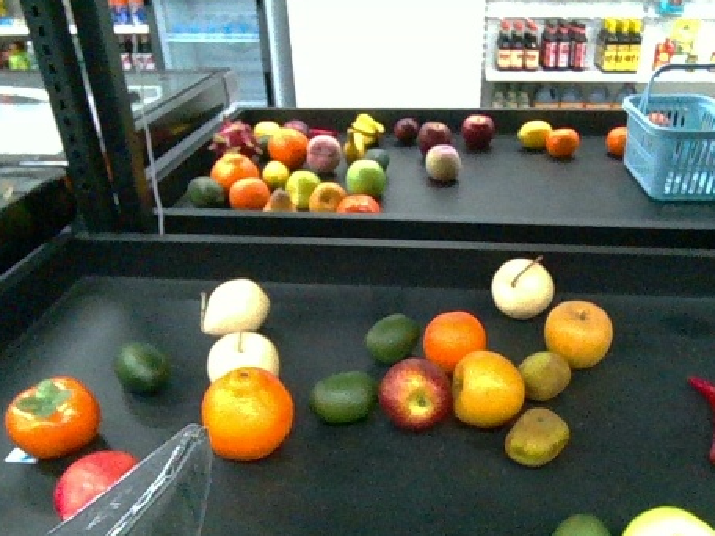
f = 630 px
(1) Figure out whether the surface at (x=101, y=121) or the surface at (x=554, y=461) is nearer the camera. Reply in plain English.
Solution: The nearer one is the surface at (x=554, y=461).
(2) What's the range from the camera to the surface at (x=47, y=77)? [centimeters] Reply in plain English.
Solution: Estimated at 91.5 cm.
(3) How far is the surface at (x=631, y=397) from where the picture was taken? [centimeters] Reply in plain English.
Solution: It's about 73.4 cm away.
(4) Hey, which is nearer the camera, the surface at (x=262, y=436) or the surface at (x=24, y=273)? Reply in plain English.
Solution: It's the surface at (x=262, y=436).
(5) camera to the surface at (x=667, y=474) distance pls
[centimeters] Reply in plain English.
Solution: Maybe 62.0 cm.
